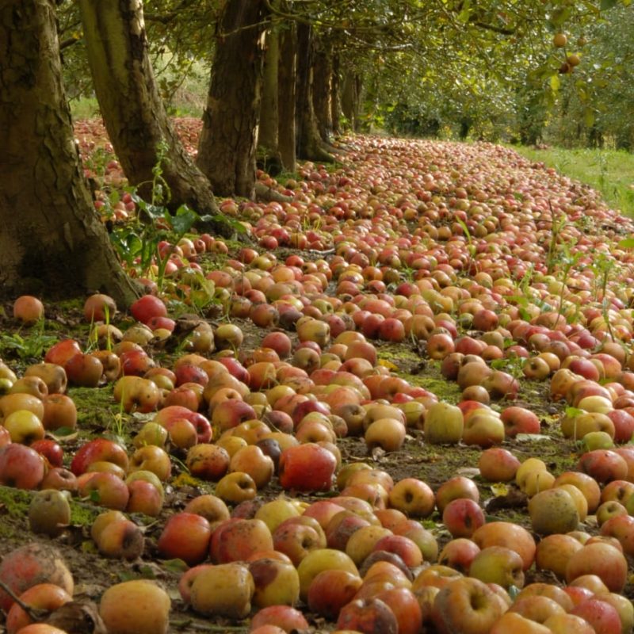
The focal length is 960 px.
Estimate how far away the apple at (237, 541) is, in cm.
268.4
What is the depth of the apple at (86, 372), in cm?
430.9
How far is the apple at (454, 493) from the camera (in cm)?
334.2
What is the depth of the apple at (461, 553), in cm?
277.9
